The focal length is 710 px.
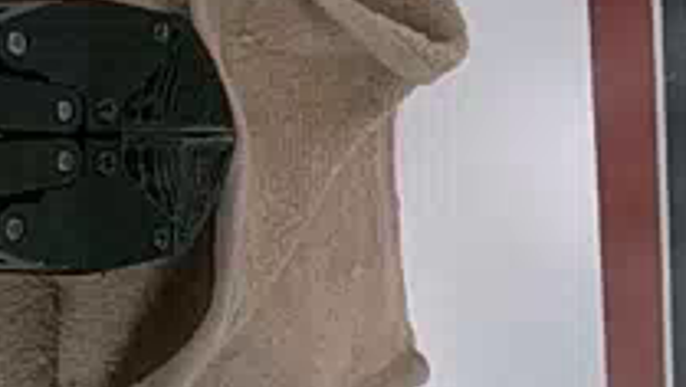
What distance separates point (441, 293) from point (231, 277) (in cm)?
14.7

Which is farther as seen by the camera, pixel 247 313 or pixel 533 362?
pixel 533 362

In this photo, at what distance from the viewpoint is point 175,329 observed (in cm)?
24.1

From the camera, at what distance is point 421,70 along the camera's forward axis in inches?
10.29

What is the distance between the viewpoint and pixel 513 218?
401 millimetres

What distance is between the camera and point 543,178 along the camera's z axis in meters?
0.421

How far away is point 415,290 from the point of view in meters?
0.343

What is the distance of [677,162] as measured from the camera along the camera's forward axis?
10.186ft

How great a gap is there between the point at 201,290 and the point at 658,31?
2.961m

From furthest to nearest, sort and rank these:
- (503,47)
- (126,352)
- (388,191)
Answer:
(503,47) → (388,191) → (126,352)

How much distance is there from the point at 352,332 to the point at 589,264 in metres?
0.253

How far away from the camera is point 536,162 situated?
16.27 inches

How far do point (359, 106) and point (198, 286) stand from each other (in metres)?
0.084

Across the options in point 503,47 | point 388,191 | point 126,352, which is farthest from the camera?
point 503,47

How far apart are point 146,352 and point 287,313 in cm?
5.0

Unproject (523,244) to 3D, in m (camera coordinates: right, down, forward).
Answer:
(0.107, 0.030, 0.412)

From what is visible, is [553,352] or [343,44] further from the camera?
[553,352]

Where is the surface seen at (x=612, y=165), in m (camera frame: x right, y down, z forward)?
(1.009, -0.101, 2.549)

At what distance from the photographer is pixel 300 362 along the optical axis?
0.270m

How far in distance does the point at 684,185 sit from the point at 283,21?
3.362 m

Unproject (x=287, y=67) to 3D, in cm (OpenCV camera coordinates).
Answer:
(-1.9, -4.5, 25.4)

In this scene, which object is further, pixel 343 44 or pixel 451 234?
pixel 451 234

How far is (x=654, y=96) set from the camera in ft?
9.195
